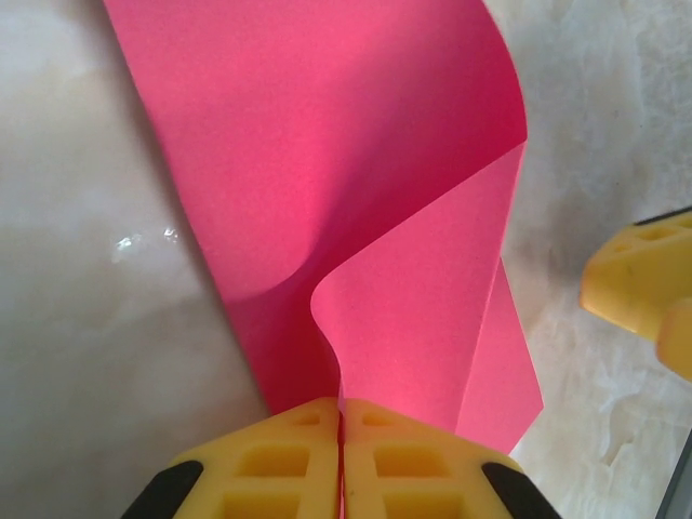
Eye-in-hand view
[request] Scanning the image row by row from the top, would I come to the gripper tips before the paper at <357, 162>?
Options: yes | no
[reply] no
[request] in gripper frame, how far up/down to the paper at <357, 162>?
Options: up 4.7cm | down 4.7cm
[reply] up 4.7cm
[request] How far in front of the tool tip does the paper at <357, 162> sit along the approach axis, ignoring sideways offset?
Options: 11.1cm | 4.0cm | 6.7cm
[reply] 4.0cm
